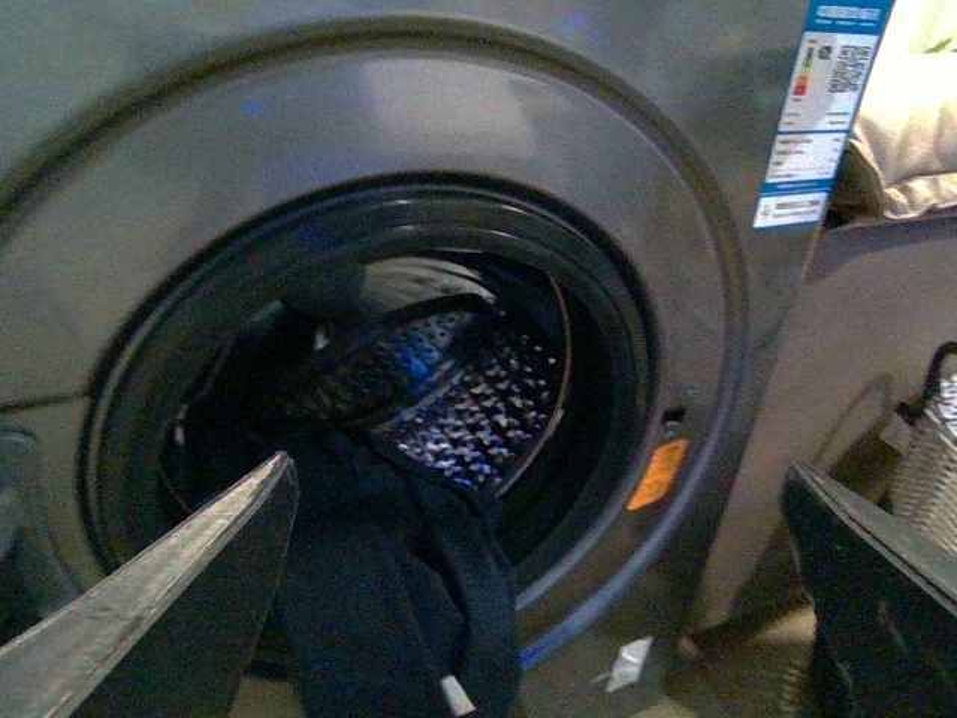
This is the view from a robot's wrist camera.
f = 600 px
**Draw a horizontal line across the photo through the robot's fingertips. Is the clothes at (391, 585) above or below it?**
The clothes at (391, 585) appears below the robot's fingertips in the photo.

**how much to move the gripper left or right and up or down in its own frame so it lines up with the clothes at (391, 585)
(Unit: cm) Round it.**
The sideways and vertical offset from the gripper's axis to the clothes at (391, 585) is 7 centimetres left and 29 centimetres down.

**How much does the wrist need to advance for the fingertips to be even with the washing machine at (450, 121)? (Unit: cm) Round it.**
About 21 centimetres, forward only.

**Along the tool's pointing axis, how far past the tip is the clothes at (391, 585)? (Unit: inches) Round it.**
Close to 9 inches.

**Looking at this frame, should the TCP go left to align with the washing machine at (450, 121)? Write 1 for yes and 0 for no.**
1

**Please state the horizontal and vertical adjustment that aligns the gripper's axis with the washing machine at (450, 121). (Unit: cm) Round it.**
It's 2 centimetres left and 3 centimetres up in the gripper's frame.

